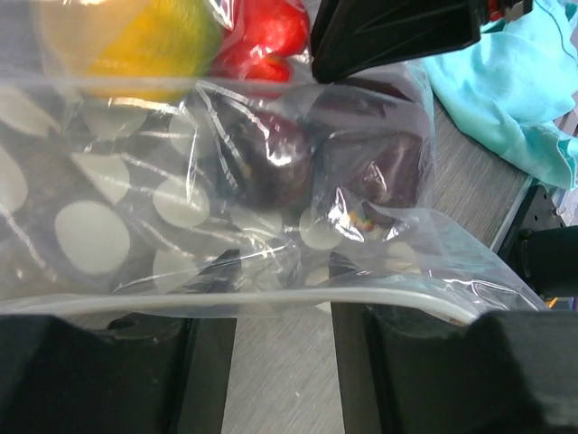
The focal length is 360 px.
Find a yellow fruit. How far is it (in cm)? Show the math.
Location: (93, 38)
Edges: (41, 39), (220, 39)
Size in pixels = 220 - 41 = 179 px
Real size ≈ 7.9 cm
Distance from the camera = focal length × real size / size in pixels = 360 × 7.9 / 179 = 15.9 cm
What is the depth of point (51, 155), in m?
0.158
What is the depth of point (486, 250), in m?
0.317
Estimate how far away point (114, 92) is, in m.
0.170
